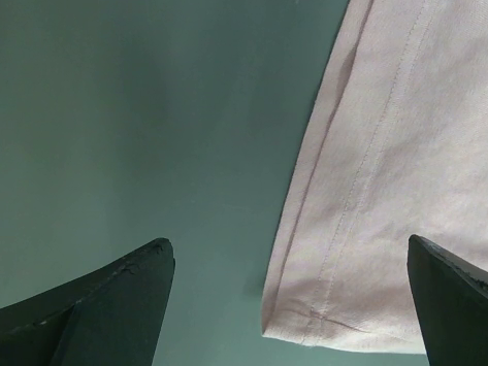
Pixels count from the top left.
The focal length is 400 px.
* **the cloth at (x=458, y=132) ahead of fingertips along the gripper's axis:** 6 cm
* **the cloth at (x=458, y=132) lateral side relative to the gripper:** Right
